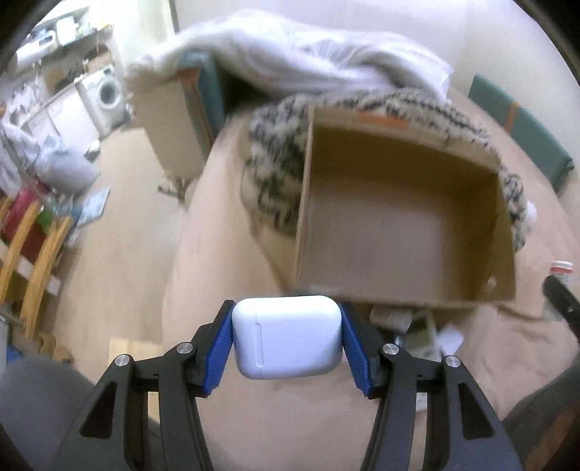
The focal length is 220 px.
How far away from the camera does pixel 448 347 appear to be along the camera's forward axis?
21.0 centimetres

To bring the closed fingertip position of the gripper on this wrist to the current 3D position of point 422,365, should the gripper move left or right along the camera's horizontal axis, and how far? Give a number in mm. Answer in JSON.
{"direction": "right", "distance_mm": 53}

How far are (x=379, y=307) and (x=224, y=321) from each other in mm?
203

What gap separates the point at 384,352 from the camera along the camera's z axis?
7.1 centimetres

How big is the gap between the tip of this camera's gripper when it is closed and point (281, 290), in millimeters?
150

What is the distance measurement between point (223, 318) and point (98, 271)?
117.4 cm

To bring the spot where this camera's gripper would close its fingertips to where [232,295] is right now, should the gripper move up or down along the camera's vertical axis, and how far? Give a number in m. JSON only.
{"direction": "down", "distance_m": 0.028}

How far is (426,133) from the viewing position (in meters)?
0.35

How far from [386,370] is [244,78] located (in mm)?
605

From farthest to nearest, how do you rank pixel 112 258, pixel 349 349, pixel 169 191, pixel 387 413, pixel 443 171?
pixel 169 191
pixel 112 258
pixel 443 171
pixel 349 349
pixel 387 413

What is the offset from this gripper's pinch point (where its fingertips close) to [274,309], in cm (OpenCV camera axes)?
(-0.6, -0.6, -3.3)

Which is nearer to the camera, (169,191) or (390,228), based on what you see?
(390,228)

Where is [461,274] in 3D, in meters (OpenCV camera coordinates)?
(0.275, 0.044, 0.274)

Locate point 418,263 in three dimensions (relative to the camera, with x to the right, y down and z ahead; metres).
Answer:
(0.189, 0.025, 0.285)

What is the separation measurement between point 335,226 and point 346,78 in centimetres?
47.8

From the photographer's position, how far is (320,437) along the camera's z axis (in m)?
0.18

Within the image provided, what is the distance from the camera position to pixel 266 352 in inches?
3.70

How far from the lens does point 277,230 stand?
0.33 m

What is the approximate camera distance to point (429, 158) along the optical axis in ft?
0.77

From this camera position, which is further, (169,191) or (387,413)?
(169,191)

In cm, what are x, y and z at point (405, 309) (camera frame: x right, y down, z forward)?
(14.0, 7.4, 23.2)

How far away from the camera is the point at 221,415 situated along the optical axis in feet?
0.65

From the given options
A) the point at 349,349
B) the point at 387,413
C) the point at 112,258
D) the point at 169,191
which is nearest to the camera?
the point at 387,413

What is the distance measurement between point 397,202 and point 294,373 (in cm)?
30.2

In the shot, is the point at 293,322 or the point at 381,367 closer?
the point at 381,367

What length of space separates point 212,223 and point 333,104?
1.127 feet

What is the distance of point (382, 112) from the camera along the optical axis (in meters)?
0.38
